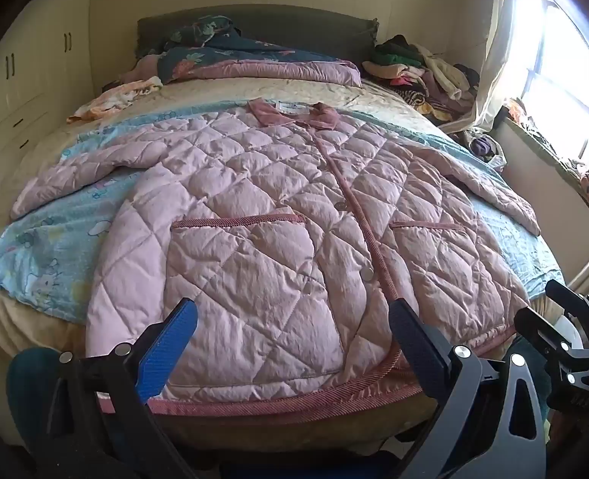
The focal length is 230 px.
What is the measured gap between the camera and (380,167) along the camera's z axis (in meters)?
0.368

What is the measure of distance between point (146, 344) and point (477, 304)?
0.955 ft

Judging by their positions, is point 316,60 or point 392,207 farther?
point 316,60

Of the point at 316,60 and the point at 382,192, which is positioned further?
the point at 316,60

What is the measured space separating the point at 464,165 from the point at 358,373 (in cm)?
57.1

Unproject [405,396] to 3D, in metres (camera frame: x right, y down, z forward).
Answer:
(0.102, 0.143, 0.161)

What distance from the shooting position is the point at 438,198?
326 mm

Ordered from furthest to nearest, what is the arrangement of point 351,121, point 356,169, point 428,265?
point 351,121 > point 356,169 > point 428,265

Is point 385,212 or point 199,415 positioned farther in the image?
point 385,212

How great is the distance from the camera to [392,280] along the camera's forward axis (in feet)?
0.693

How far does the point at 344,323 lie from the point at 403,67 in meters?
1.875

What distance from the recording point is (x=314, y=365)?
0.538 feet

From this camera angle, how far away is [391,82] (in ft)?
4.508

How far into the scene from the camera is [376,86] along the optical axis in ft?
4.318

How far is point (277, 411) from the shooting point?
14.3 cm

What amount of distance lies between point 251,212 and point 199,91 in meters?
0.877

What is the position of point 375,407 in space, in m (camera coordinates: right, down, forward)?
(0.071, 0.146, 0.156)

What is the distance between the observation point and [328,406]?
153 mm

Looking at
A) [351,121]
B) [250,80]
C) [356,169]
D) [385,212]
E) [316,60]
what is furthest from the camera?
[316,60]

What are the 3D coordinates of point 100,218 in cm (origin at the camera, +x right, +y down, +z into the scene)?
(-27.1, -2.8, 24.4)

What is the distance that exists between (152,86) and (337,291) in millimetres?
1309

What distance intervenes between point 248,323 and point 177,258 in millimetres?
93

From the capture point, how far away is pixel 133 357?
58mm
